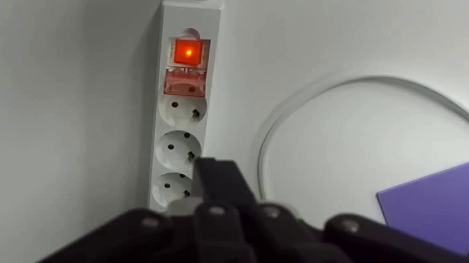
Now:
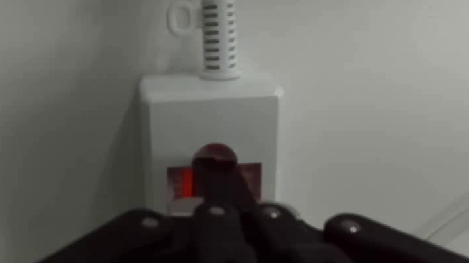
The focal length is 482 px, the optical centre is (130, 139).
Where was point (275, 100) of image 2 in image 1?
[219, 11]
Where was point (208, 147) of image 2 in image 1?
[187, 30]
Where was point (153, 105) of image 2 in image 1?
[166, 6]
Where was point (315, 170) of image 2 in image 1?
[246, 53]
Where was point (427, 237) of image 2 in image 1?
[300, 96]
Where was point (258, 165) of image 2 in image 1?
[209, 40]
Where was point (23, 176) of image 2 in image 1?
[98, 39]
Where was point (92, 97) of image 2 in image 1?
[138, 2]
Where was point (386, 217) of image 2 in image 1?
[279, 83]
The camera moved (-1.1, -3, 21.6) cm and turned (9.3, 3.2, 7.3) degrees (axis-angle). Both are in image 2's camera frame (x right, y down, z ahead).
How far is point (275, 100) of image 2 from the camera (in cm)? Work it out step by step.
In image 1: (219, 11)
Lens distortion: small
Corrected for the turn = (219, 11) rotated by (-9.3, -3.2, -7.3) degrees = (178, 84)
Disparity in x = 178 - 275 = -97 px
Pixels from centre = 178 - 130 = 48 px
Depth = (focal length · move right - pixels from centre · move ahead) / disparity = (482 · (-1.1) - 48 · 21.6) / (-97) = (-530.2 - 1036.8) / (-97) = -1567 / (-97) = 16.2 cm
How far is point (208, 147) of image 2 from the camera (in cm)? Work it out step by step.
In image 1: (187, 30)
Lens distortion: small
Corrected for the turn = (187, 30) rotated by (-9.3, -3.2, -7.3) degrees = (150, 106)
Disparity in x = 150 - 208 = -58 px
Pixels from centre = 150 - 130 = 20 px
Depth = (focal length · move right - pixels from centre · move ahead) / disparity = (482 · (-1.1) - 20 · 21.6) / (-58) = (-530.2 - 432) / (-58) = -962.2 / (-58) = 16.6 cm
